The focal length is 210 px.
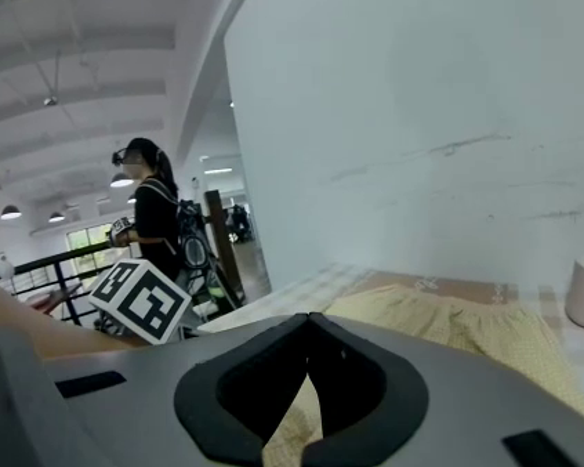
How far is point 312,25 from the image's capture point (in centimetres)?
48.2

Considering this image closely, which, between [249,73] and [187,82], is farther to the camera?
[187,82]

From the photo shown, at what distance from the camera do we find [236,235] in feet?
16.292

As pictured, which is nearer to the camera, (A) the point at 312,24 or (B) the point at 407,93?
(B) the point at 407,93

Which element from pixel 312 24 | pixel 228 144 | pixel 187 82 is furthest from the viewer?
pixel 228 144

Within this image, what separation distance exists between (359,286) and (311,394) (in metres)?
0.307

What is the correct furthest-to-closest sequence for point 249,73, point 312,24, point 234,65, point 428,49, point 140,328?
point 234,65
point 249,73
point 312,24
point 428,49
point 140,328

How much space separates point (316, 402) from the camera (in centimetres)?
22.9

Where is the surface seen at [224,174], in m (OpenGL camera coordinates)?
(-1.525, 1.292, -4.450)

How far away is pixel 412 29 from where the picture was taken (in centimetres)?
28.6

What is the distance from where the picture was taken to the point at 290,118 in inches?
27.52

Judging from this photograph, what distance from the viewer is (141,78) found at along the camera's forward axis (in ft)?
8.880

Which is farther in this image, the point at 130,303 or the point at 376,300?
the point at 376,300

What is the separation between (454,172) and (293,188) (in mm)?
566

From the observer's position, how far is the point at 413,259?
1.525ft

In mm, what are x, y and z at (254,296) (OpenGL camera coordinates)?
(-452, -764, -2494)

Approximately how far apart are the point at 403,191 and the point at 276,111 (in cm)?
60.1

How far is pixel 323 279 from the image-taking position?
0.603m

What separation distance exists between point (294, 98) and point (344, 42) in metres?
0.268

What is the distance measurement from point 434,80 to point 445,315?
17.95 inches

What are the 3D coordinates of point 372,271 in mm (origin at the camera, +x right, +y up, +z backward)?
(226, -111, -568)

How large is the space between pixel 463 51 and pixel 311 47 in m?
0.468

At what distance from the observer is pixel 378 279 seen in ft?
1.668
